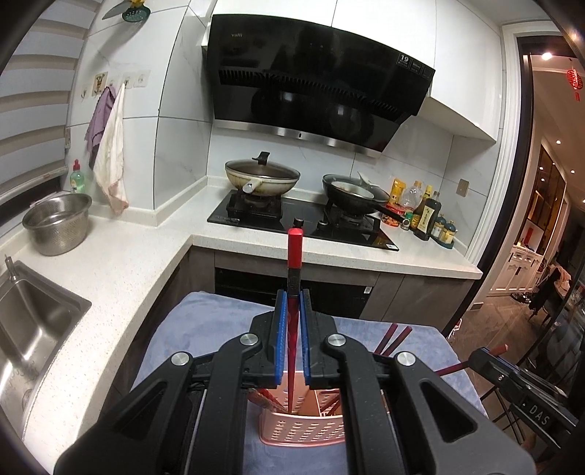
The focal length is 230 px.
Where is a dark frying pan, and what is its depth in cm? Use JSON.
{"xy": [356, 197], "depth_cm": 87.4}
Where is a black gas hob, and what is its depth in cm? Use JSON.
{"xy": [277, 215], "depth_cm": 91.5}
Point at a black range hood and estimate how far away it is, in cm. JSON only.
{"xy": [309, 81], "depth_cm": 73.8}
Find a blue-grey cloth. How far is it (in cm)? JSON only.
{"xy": [204, 320], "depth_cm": 44.3}
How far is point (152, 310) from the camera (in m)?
0.43
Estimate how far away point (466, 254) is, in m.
0.96
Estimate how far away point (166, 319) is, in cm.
42.8
